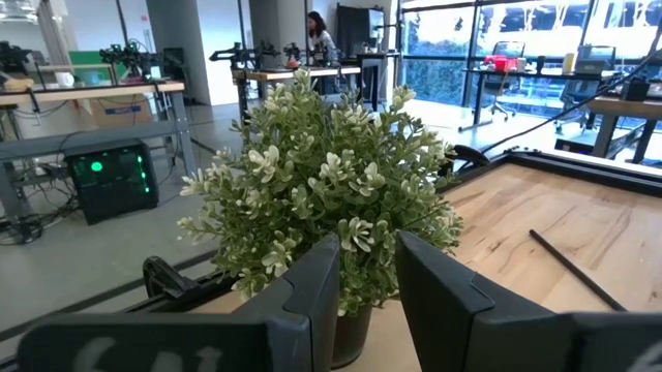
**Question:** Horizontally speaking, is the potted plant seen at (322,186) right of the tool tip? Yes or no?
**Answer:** no

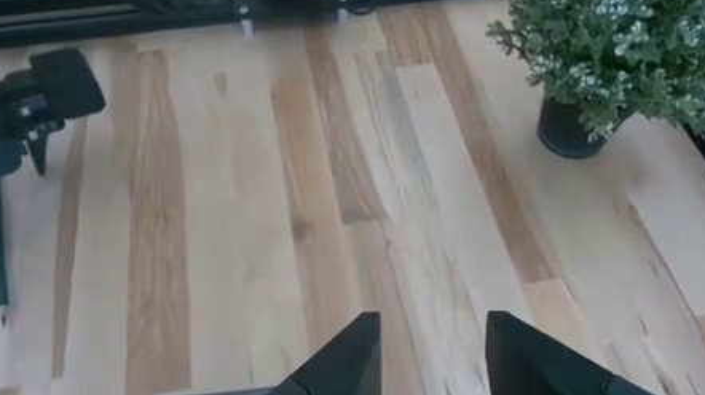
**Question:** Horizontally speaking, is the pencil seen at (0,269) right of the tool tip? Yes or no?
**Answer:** no

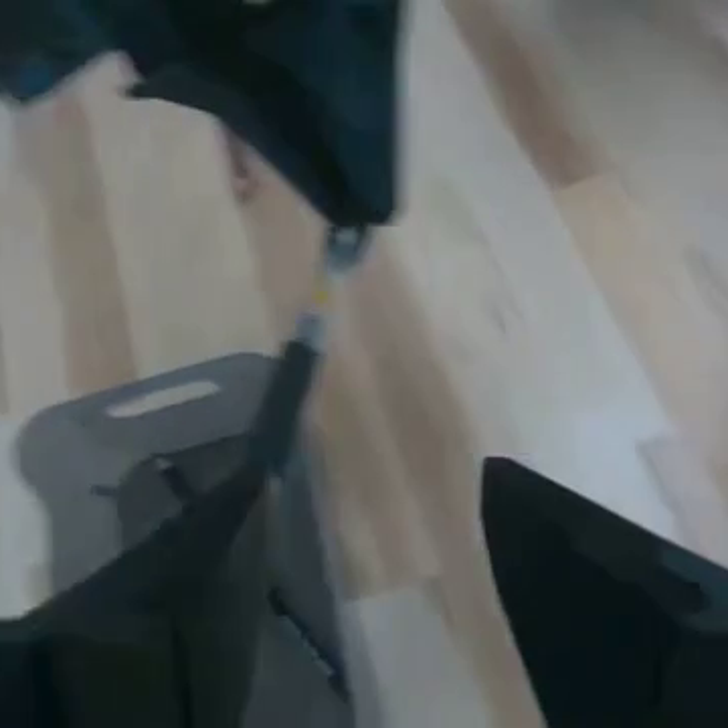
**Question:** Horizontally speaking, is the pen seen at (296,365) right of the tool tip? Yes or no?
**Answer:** no

